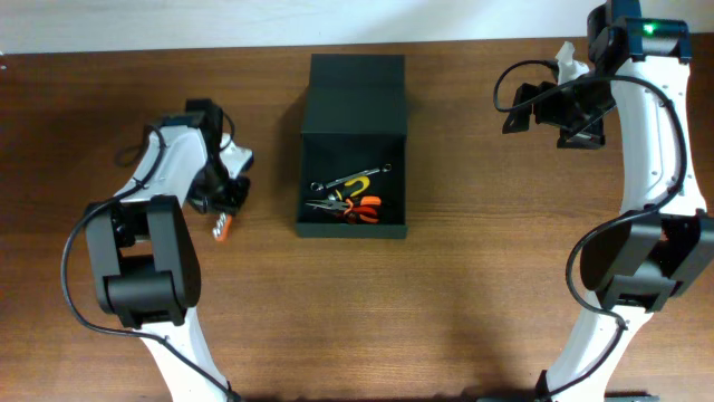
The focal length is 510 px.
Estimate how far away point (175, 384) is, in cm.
61.7
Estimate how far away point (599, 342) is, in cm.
59.6
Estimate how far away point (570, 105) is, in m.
0.69
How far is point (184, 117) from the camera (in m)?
0.69
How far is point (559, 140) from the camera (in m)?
0.82
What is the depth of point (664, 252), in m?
0.53
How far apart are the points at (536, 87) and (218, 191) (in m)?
0.51
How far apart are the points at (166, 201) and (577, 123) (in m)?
0.55
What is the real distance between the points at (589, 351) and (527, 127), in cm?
31.2
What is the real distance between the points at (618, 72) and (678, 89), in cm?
6.5
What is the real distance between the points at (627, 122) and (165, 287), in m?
0.53
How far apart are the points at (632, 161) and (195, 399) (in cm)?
58.1
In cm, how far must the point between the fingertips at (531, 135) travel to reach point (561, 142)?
4.9
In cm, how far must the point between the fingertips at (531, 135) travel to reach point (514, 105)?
7.7
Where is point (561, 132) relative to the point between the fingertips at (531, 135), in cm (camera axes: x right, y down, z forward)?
1.6, 0.5, -8.0
